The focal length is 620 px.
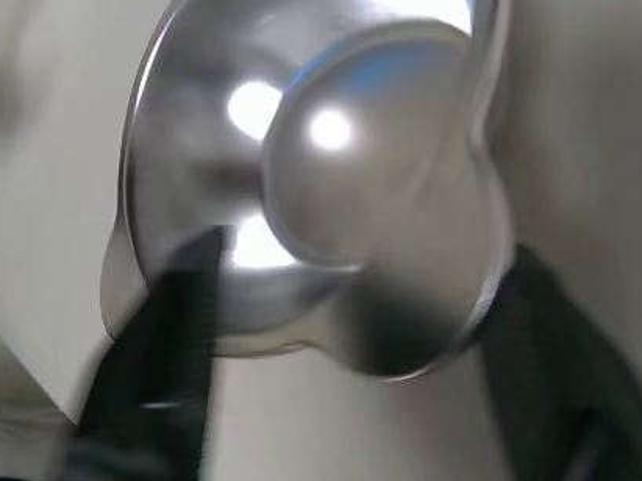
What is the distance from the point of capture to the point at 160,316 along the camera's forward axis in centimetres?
8.5

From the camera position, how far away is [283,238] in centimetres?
16.2

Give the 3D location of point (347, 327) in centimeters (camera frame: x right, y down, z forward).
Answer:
(0.4, 1.3, 9.6)

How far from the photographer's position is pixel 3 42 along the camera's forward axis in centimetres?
43.4

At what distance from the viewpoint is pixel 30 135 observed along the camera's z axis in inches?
15.09

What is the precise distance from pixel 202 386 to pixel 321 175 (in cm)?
8.9

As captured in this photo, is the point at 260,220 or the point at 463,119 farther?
the point at 260,220

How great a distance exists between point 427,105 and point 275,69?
0.055m

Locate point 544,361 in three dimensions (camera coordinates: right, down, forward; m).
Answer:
(0.028, 0.015, 0.080)

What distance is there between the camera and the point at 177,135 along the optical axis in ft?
0.573

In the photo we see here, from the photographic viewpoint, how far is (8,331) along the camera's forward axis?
36.8cm

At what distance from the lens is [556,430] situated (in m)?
0.077

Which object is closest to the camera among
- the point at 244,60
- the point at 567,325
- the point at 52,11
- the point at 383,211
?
the point at 567,325

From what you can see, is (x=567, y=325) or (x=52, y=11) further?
(x=52, y=11)

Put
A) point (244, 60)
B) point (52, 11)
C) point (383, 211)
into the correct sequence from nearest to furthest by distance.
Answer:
1. point (383, 211)
2. point (244, 60)
3. point (52, 11)

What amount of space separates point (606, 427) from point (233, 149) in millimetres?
127

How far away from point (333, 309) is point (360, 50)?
0.079m

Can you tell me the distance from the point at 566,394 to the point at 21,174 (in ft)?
1.258

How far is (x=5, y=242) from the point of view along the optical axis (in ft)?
1.260

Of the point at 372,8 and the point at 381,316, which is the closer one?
the point at 381,316

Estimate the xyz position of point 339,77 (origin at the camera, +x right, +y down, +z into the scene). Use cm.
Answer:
(0.5, -4.2, 15.8)

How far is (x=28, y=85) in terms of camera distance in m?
0.395
